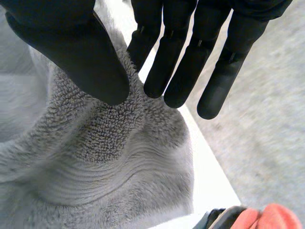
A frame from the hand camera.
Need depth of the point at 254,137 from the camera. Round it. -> Around 25 in.
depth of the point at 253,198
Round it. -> Around 25 in.
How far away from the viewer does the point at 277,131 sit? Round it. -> Around 23 in.
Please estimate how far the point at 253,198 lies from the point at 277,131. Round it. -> Around 10 in.
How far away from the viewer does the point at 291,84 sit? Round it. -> Around 22 in.
